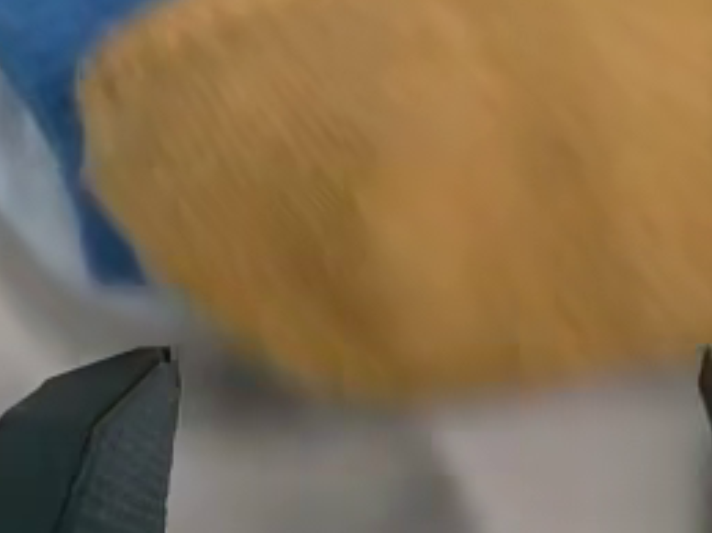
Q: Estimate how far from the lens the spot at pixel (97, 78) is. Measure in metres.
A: 0.132 m
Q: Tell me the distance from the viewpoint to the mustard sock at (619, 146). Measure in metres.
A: 0.142 m
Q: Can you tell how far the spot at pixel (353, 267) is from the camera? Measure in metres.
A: 0.123 m
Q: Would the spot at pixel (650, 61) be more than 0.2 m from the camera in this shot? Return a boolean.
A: false
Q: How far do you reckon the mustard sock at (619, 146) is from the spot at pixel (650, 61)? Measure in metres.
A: 0.016 m
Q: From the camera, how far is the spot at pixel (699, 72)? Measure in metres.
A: 0.152 m
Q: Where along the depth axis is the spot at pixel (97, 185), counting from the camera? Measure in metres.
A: 0.129 m
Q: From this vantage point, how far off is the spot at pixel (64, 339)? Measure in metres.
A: 0.133 m
